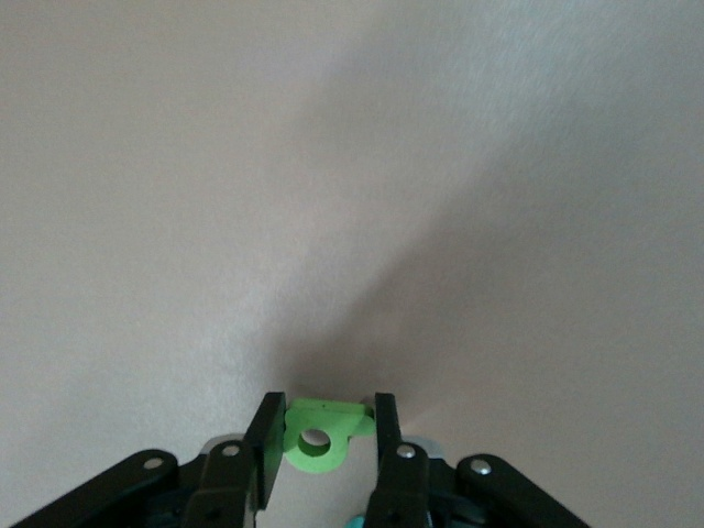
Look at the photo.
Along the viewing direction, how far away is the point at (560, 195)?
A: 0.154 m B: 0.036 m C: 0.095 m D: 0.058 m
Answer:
A
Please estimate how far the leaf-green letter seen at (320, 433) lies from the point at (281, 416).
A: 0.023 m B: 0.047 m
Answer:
A
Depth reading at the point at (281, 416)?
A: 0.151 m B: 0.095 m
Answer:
A
